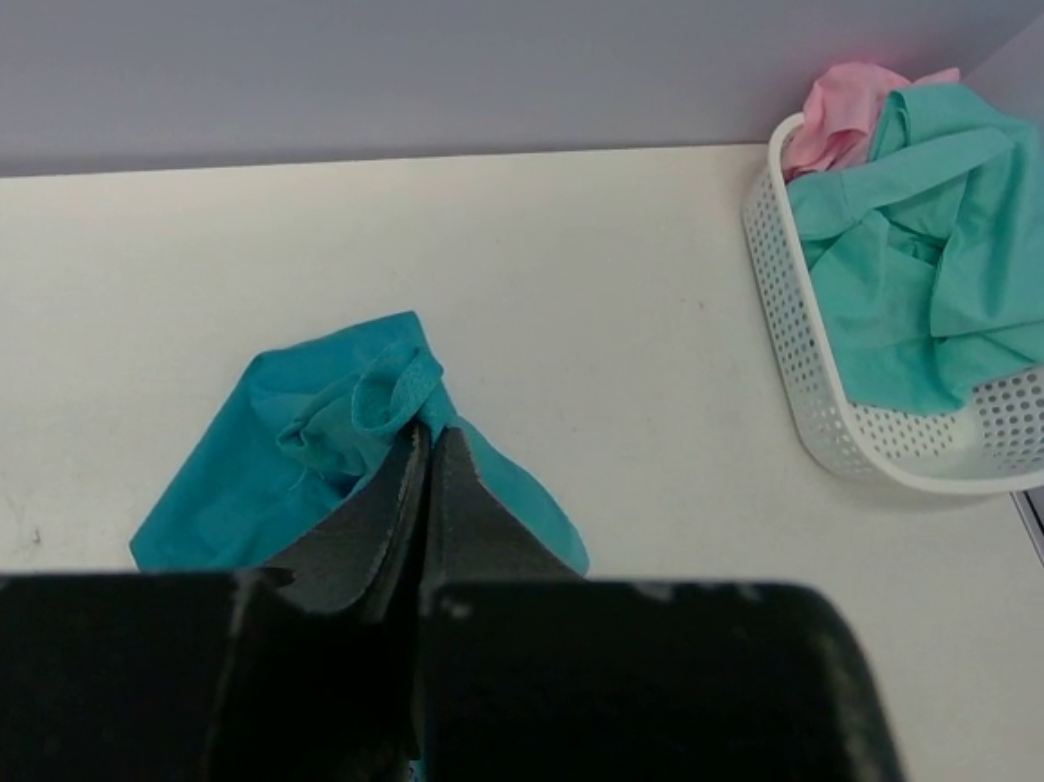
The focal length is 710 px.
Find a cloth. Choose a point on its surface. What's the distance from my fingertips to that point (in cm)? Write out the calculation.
Where the fingertips would meet: at (439, 439), depth ≈ 14.9 cm
Cloth: at (922, 240), depth ≈ 64.3 cm
Ahead = object depth - fingertip depth = 64.3 - 14.9 = 49.4 cm
Right of the fingertips ≈ 42.6 cm
Down from the fingertips ≈ -12.5 cm
Distance = √(ahead² + right² + down²) = √(49.4² + 42.6² + (-12.5)²) = 66.4 cm
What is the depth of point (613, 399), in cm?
59.6
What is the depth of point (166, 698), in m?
0.030
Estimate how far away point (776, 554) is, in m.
0.580
